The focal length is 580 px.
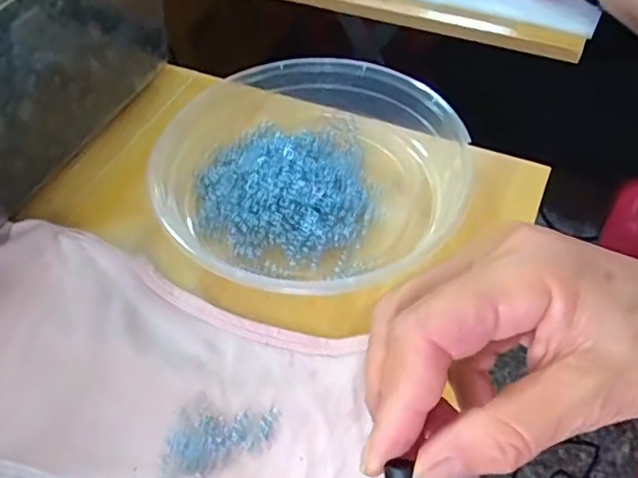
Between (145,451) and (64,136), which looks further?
(64,136)

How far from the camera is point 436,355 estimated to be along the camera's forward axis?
0.170 metres

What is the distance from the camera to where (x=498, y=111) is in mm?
668

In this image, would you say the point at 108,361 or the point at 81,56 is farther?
the point at 81,56

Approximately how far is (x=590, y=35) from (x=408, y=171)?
305mm

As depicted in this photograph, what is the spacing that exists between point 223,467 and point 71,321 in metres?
0.128

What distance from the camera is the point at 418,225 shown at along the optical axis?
384 millimetres

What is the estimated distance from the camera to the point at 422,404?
0.562 ft

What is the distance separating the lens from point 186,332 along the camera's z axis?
0.338m

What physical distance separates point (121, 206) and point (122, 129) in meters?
0.086

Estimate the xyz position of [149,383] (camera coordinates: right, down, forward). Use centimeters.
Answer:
(-9.4, 7.9, 32.0)

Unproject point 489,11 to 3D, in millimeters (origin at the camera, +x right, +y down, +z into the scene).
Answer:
(181, -242, 616)

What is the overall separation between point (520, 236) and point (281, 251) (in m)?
0.208

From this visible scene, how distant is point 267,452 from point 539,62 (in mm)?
493

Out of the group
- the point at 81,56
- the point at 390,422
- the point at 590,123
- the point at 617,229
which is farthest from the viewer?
the point at 617,229

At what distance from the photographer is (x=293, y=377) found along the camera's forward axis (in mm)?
317

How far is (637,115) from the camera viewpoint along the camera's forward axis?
600 mm

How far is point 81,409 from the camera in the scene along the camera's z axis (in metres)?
0.310

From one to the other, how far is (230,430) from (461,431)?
16.0 cm

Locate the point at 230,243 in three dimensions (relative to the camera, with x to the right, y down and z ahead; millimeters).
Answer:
(-57, 3, 374)

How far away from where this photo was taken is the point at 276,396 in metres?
0.308

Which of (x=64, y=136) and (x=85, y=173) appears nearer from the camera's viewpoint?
(x=64, y=136)

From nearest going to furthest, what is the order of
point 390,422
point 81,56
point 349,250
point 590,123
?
1. point 390,422
2. point 349,250
3. point 81,56
4. point 590,123
